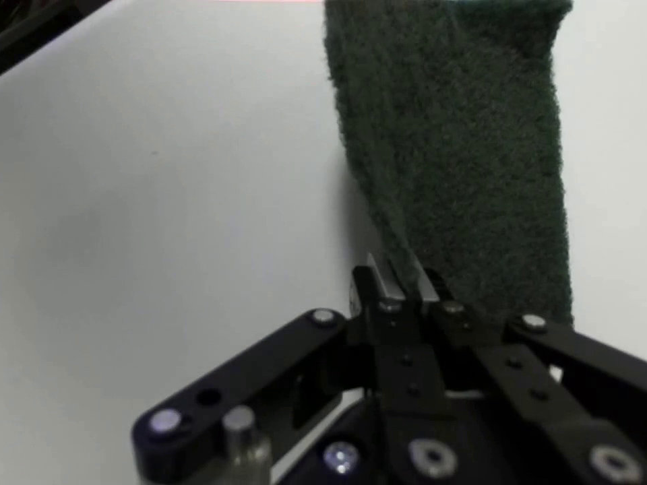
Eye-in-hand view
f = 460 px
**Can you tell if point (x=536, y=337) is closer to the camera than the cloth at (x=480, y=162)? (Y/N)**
Y

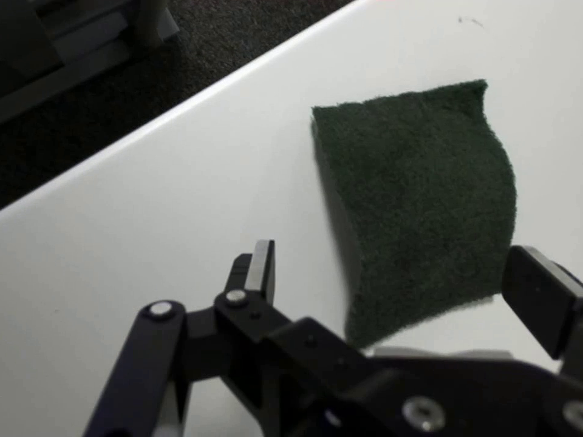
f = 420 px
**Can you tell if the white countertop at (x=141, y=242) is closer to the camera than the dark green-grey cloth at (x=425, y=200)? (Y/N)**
Y

